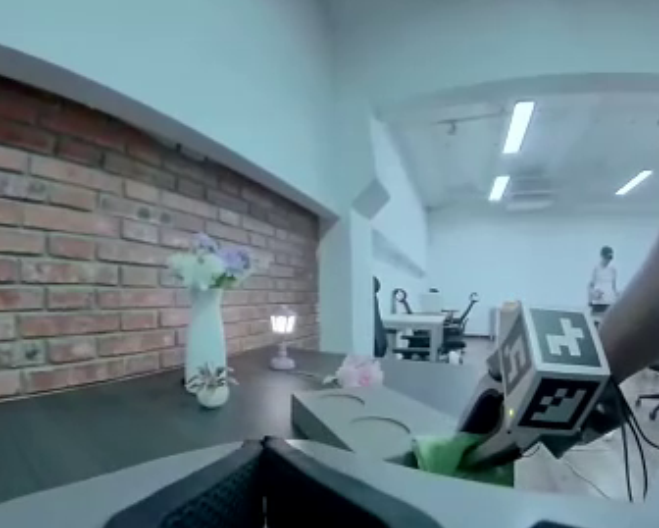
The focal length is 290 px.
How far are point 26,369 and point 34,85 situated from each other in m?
0.609

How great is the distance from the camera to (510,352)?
24.1cm

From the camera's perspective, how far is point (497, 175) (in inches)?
188.44

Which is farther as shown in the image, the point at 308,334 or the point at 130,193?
the point at 308,334

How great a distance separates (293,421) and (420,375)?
0.458m

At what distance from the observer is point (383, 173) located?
1.806 meters

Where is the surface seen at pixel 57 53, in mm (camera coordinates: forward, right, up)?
(364, -489, 438)

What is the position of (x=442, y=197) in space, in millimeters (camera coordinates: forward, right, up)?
(5701, 2147, 1261)

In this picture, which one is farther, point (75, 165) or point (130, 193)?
point (130, 193)

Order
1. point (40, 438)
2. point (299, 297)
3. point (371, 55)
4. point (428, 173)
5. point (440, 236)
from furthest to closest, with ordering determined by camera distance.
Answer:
point (440, 236), point (428, 173), point (371, 55), point (299, 297), point (40, 438)

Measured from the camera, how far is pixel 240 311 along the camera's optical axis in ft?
3.389

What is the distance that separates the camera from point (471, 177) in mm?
4903

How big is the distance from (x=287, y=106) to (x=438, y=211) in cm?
525.4

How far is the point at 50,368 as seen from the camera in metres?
0.417

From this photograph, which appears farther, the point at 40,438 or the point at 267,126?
the point at 267,126

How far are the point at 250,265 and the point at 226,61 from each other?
0.718 metres

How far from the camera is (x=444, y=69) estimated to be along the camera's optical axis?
1608mm

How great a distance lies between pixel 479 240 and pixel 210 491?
628.8cm

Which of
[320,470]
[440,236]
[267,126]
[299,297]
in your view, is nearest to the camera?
[320,470]

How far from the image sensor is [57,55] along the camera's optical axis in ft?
1.196

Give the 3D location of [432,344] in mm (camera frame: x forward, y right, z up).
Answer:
(2449, 870, -648)

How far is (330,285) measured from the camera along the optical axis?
5.474 feet

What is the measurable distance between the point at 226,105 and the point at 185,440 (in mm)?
914
